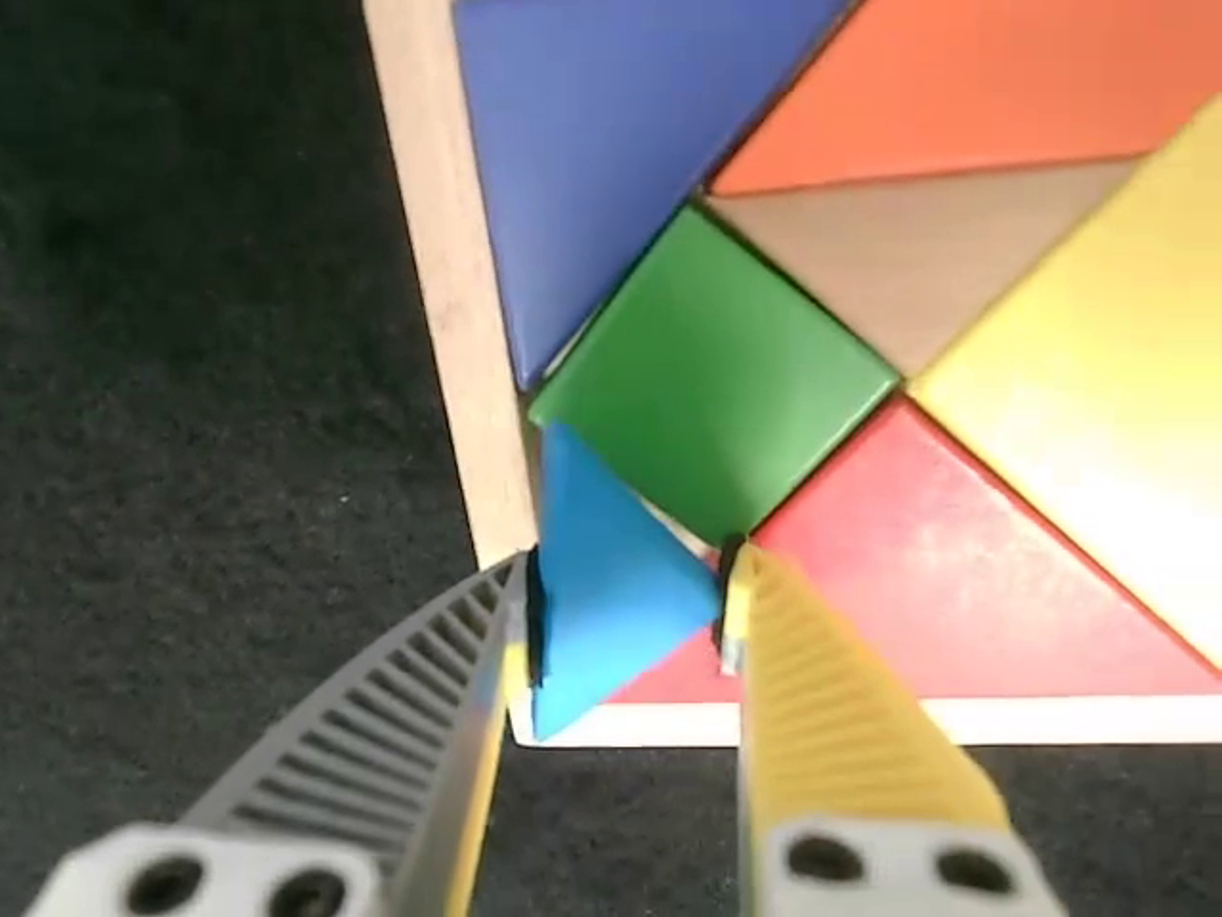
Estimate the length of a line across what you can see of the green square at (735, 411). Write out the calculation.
Actual size: about 3.6 cm
Edge pixels: (606, 306), (812, 473)
Size in pixels = sqrt((812 - 606)^2 + (473 - 306)^2) = 265 px
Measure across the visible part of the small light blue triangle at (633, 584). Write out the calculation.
Actual size: about 2.5 cm
Edge pixels: (540, 581), (717, 588)
Size in pixels = sqrt((717 - 540)^2 + (588 - 581)^2) = 177 px
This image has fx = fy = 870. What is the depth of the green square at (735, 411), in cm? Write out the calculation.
Depth = focal length * actual size / size in pixels = 870 * 3.6 / 265 = 11.8 cm
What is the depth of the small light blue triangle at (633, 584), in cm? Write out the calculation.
Depth = focal length * actual size / size in pixels = 870 * 2.5 / 177 = 12.3 cm
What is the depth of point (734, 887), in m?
0.164
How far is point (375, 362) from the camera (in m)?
0.128
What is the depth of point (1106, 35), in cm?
9.4
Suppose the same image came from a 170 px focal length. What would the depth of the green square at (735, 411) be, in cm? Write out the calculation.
Depth = focal length * actual size / size in pixels = 170 * 3.6 / 265 = 2.3 cm
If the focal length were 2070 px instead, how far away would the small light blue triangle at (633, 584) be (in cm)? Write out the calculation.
Depth = focal length * actual size / size in pixels = 2070 * 2.5 / 177 = 29.2 cm
